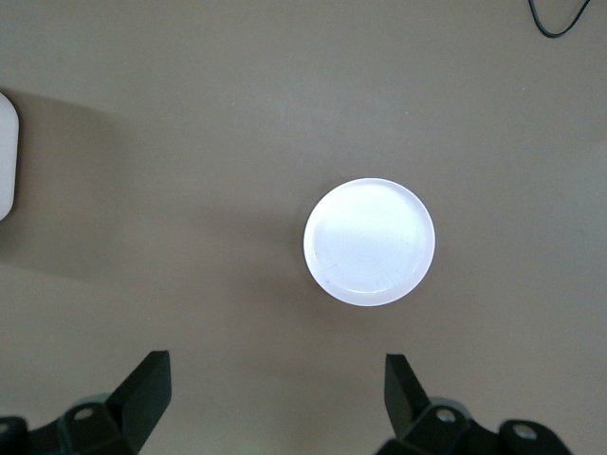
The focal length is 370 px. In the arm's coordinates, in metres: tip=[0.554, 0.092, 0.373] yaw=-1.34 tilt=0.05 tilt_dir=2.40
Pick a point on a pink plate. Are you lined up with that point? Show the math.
Pink plate: pixel (370, 242)
Going straight down, the gripper lands at: (305, 235)
Offset right in the image ~ 0.093 m
Offset up in the image ~ -0.013 m
Image right, in the arm's axes = (cos(yaw), sin(yaw)) = (cos(-1.34), sin(-1.34)) = (0.229, -0.973)
Image up, in the arm's axes = (-sin(yaw), cos(yaw)) = (0.973, 0.229)
Move = offset right * image right + offset up * image up = 0.093 * (0.229, -0.973) + (-0.013) * (0.973, 0.229) = (0.009, -0.093) m
Goal = tip + move = (0.554, 0.092) + (0.009, -0.093) = (0.563, -0.001) m
Length of the move = sqrt(0.009**2 + (-0.093)**2) = 0.093 m
Lined up (within 0.02 m)? 0.093 >= 0.02, so no
